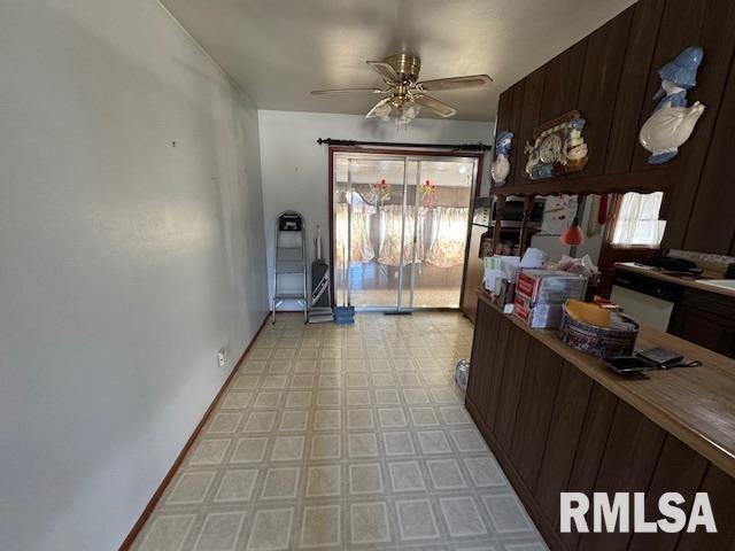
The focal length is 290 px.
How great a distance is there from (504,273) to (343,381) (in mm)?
1545

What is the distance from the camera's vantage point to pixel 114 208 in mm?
1129

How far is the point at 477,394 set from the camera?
2.01 metres

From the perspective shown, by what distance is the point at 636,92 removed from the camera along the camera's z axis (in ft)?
3.22

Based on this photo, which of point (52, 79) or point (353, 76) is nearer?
point (52, 79)

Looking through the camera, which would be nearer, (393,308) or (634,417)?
(634,417)

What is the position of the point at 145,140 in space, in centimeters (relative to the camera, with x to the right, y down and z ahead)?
(-101, -62, 132)

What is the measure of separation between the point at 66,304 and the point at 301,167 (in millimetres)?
2855

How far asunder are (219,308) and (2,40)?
1.65 meters

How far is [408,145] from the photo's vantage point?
3453 mm

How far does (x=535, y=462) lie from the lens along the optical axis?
1.38 meters

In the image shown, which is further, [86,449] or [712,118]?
[86,449]

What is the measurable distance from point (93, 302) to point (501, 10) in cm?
223

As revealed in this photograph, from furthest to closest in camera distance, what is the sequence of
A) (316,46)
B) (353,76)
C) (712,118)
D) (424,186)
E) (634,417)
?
(424,186)
(353,76)
(316,46)
(634,417)
(712,118)

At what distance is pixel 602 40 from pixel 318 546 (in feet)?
7.74

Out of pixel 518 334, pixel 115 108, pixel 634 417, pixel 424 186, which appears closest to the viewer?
pixel 634 417

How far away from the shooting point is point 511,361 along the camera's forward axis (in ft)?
5.28

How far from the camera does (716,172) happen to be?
0.77 metres

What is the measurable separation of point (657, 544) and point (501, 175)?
5.46ft

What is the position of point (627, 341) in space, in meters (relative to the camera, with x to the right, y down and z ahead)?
(0.99, 0.25, 1.09)

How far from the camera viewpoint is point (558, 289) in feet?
4.42

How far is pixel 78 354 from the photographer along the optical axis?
38.4 inches

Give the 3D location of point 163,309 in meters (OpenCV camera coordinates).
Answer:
(-1.04, 0.17, 1.46)
